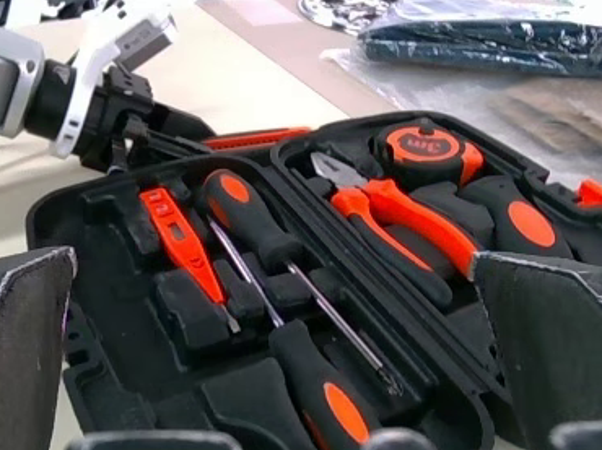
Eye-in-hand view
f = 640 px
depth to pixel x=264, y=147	0.414 m
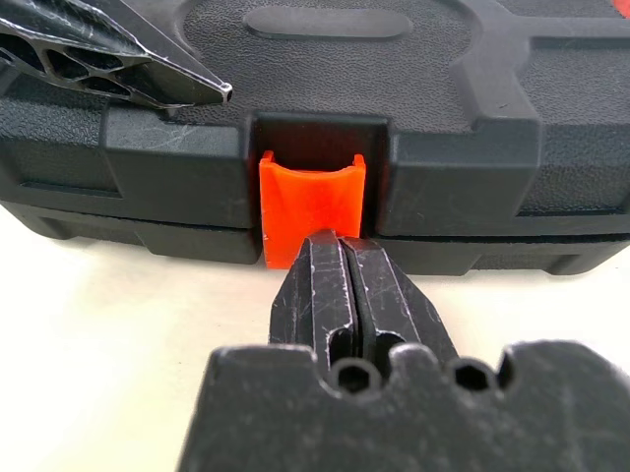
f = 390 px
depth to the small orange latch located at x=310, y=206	0.097 m
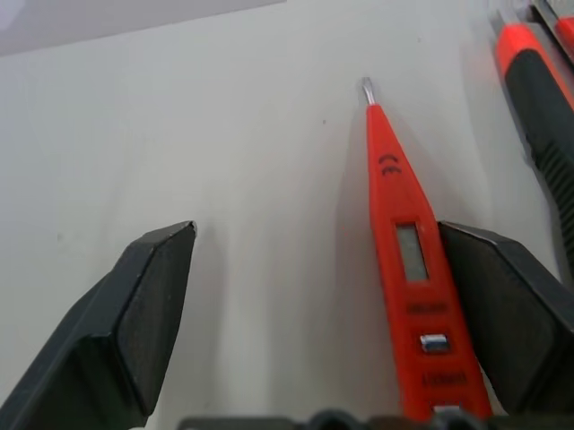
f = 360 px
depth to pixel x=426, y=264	0.086 m
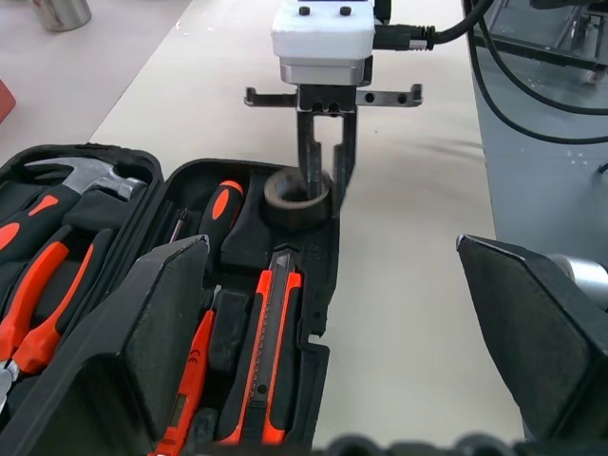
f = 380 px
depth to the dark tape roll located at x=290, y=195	0.287 m
